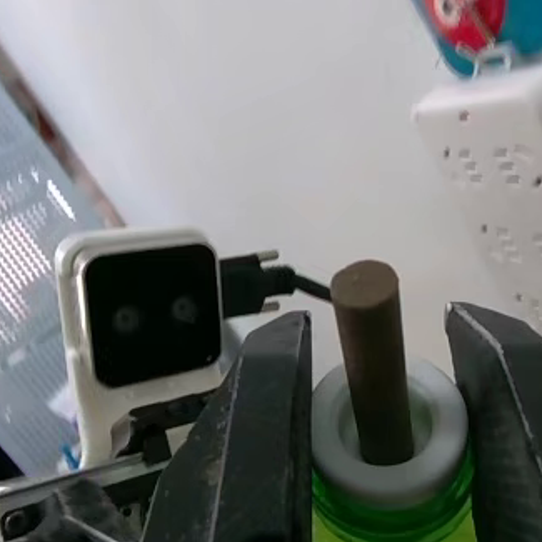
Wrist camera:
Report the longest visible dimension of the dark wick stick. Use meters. approx. 0.026 m
